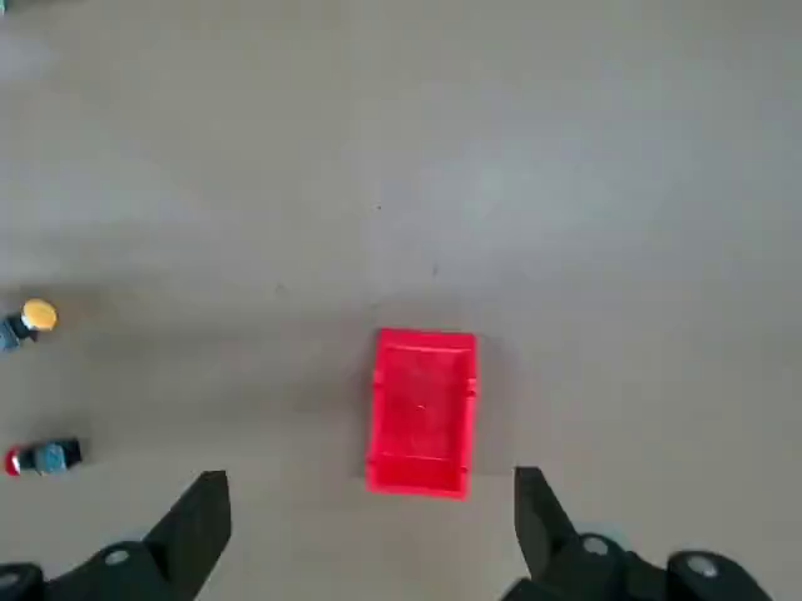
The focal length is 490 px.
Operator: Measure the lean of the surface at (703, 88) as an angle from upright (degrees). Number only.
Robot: 90
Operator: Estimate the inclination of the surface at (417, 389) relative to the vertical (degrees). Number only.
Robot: 88
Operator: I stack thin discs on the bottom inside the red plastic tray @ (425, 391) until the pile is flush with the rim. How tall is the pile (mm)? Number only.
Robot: 74
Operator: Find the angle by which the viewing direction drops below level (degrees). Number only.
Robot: 82
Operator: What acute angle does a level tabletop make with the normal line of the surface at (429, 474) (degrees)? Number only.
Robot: 3
